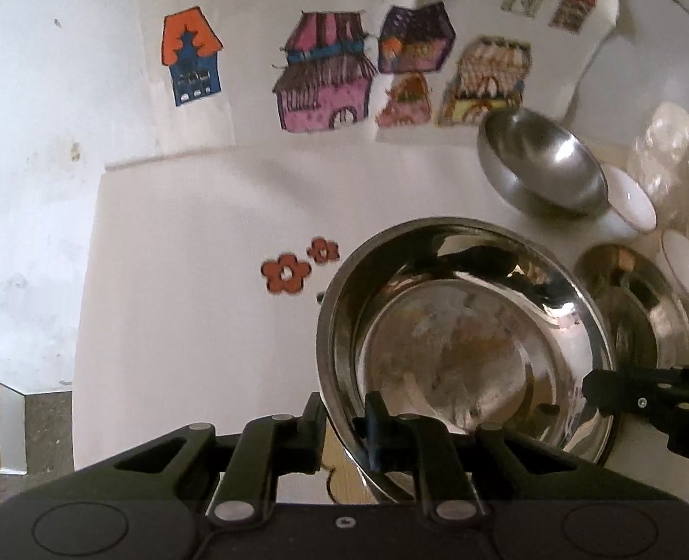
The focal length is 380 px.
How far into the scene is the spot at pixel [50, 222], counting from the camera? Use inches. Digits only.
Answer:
12.3
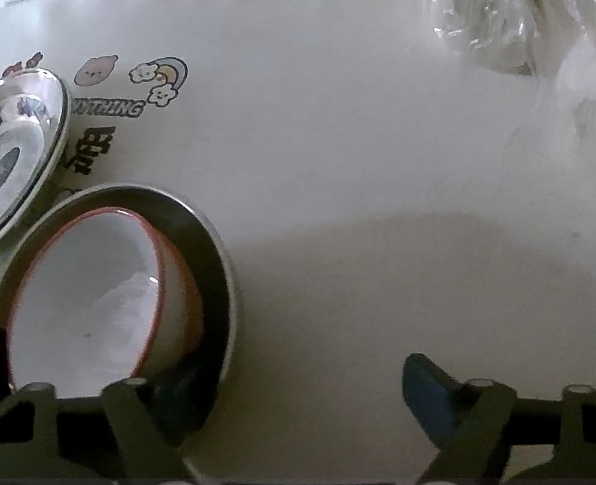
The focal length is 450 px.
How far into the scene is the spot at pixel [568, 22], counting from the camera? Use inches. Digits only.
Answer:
6.8
